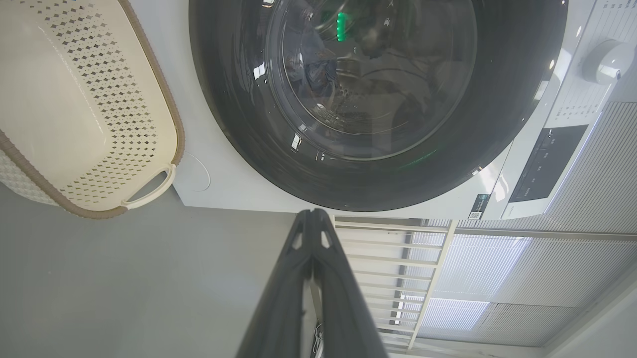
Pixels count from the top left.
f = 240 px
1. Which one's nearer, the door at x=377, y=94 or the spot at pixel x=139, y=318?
door at x=377, y=94
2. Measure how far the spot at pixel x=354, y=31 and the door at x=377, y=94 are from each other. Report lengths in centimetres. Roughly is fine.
10
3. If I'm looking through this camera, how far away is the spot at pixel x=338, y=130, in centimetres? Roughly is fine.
43
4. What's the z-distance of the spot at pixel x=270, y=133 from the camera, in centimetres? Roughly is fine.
39
